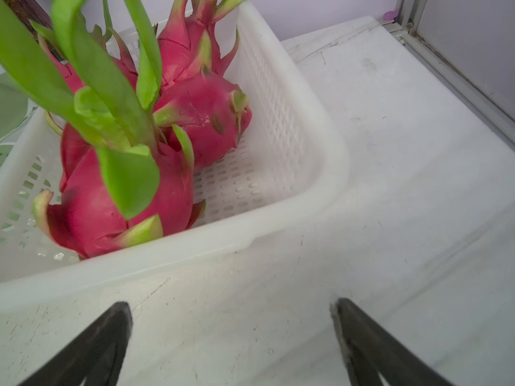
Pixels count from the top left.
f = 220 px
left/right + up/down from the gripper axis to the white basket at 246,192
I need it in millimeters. right: 18 millimeters, then down: 23 millimeters
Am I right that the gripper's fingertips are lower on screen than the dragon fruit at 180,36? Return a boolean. true
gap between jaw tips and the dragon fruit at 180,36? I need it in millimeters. 272 millimeters
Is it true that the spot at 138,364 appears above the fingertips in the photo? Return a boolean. false
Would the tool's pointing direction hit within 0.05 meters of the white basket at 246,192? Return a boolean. true
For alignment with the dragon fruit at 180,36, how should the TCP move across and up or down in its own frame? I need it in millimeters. left: 59 millimeters, then up: 123 millimeters
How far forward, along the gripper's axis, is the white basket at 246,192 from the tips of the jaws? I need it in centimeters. 15.1 centimeters
